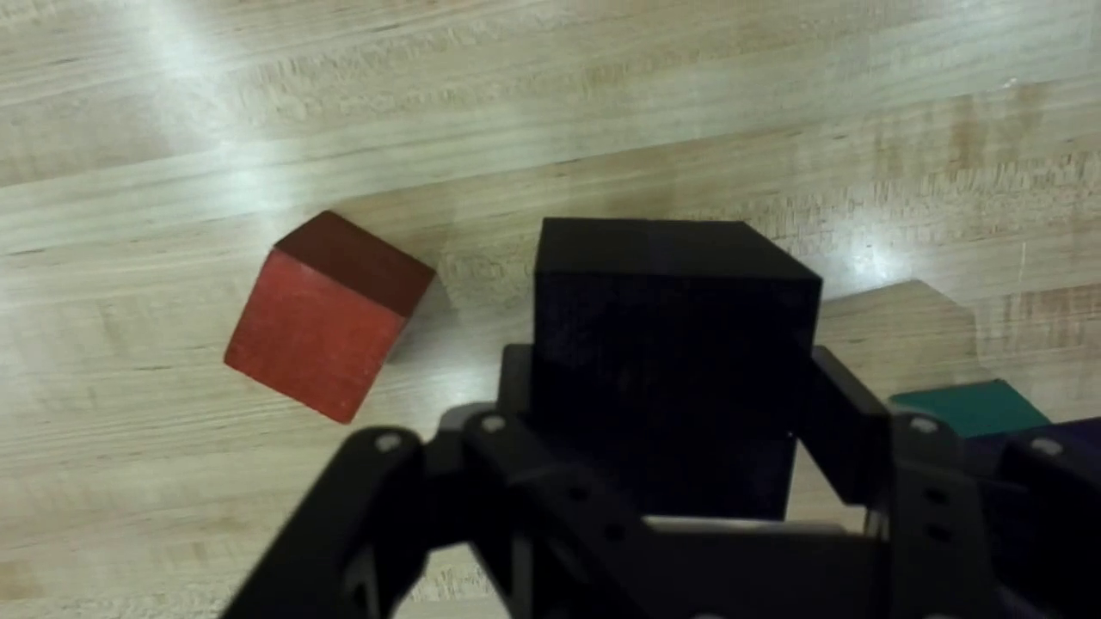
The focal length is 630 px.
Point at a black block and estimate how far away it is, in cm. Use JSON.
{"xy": [679, 327], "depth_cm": 14.5}
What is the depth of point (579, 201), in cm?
24.4
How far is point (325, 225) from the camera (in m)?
0.236
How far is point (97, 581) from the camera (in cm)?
33.4
